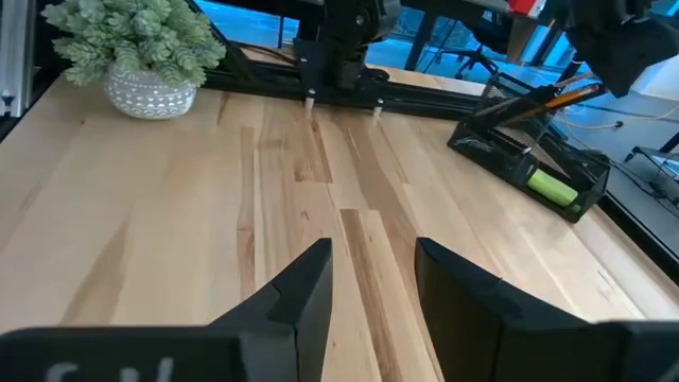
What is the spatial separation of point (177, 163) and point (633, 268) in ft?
1.746

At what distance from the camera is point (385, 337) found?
0.267m

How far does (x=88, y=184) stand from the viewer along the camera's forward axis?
0.302 metres

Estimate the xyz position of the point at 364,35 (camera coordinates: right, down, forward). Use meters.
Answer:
(0.024, -0.204, 0.451)

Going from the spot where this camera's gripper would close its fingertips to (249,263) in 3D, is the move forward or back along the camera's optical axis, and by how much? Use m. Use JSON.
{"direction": "forward", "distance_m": 0.176}

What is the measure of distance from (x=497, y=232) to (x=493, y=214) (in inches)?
1.24

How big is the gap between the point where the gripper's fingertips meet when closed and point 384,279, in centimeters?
20.9

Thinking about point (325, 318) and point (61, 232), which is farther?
point (61, 232)

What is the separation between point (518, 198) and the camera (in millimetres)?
457

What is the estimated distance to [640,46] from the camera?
13.70 inches

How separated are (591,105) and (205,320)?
4276mm

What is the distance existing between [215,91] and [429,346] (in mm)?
401

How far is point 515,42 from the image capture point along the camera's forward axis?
2827 mm

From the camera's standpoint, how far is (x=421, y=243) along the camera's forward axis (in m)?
0.101

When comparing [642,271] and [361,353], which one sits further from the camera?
[642,271]

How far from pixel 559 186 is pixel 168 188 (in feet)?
1.540

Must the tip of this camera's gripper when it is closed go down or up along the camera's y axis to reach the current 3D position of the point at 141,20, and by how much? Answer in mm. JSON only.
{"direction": "up", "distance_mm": 167}

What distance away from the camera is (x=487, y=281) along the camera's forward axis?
0.074 meters

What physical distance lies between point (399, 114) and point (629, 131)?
3.744m

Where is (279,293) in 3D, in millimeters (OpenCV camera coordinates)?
(-13, 20, 69)

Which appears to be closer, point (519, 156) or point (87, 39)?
point (87, 39)

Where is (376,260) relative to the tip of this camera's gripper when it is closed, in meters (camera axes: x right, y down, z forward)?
(0.018, 0.046, 0.213)

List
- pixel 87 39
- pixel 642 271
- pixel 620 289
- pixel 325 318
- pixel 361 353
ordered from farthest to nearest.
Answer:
pixel 642 271, pixel 620 289, pixel 87 39, pixel 361 353, pixel 325 318

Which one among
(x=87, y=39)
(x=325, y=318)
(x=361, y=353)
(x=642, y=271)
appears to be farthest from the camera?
(x=642, y=271)

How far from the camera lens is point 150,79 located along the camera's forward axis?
0.342m

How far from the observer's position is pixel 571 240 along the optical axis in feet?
1.382

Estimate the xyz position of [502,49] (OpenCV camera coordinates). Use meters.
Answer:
(1.335, -1.213, 2.931)
